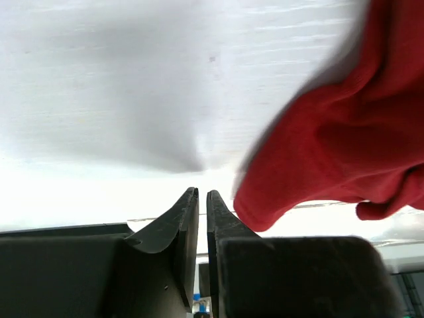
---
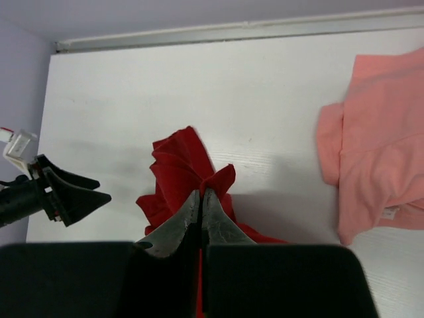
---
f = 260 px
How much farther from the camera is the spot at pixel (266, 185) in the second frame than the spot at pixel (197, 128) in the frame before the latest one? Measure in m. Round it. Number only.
0.36
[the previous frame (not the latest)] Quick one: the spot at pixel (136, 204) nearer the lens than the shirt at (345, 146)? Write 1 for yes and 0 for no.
0
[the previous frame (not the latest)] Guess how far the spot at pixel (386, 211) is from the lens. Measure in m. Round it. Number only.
0.19
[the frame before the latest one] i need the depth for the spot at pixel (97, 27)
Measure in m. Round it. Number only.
0.06
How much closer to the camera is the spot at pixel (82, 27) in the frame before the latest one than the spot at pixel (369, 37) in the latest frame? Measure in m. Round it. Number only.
0.35
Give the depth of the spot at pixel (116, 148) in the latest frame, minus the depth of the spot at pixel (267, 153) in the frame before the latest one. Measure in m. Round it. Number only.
0.50
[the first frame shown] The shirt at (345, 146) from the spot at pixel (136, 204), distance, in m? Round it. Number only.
0.16
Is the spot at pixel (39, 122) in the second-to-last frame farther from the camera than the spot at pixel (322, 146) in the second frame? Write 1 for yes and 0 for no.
0
